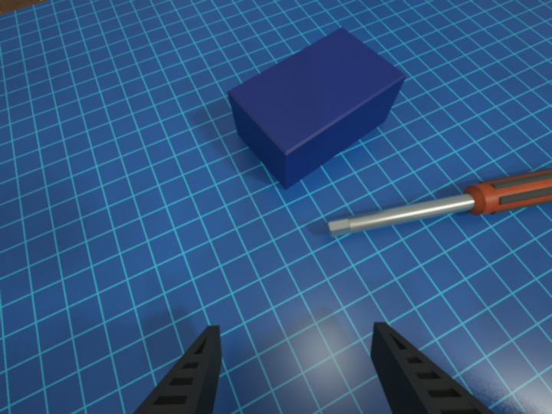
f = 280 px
forward TCP travel left to the screwdriver:
0.040 m.
lens-to-pixel (110, 49) distance:
0.211 m.
TCP advance needed to reach the block:
0.053 m.
the screwdriver vertical alignment error from the gripper axis, hand camera:
Up: 0.047 m.
pixel (121, 202) along-axis offset from the jaw tips:
0.064 m.
